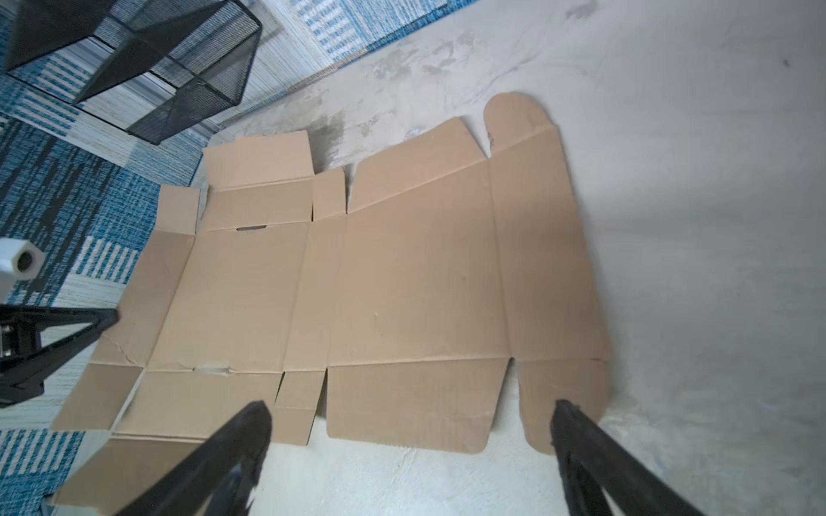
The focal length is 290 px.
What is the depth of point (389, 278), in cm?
24.8
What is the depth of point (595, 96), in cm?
20.2
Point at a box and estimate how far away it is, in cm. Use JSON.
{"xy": [397, 294], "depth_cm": 23.9}
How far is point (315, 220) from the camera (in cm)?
32.2
